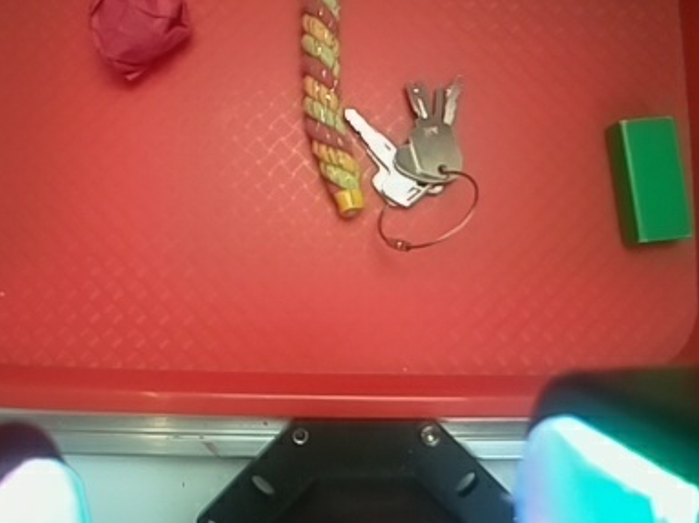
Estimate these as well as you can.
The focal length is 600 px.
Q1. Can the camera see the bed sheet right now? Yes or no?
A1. no

Q2. Find the tray and give the pixel.
A2. (212, 332)

Q3. Can you estimate how far point (650, 99) is from point (325, 102), in m?
A3. 0.170 meters

Q4. Range to point (31, 0), in m?
A4. 0.289 meters

